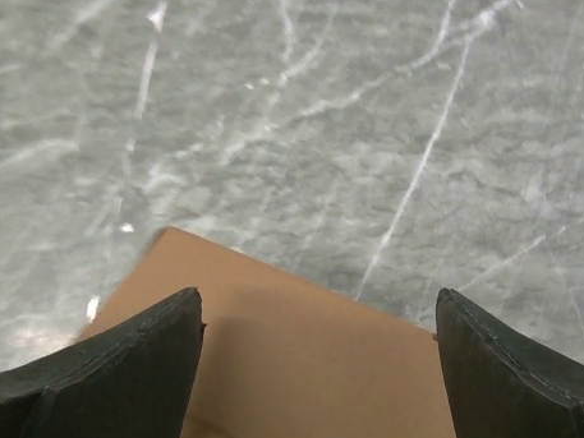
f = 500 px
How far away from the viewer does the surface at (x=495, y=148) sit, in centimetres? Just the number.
31.2
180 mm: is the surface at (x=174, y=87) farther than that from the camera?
Yes.
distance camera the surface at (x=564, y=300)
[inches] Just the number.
10.6
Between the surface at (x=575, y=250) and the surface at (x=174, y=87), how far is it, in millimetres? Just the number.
272
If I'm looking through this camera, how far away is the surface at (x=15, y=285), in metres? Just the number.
0.293
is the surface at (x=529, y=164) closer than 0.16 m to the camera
No.
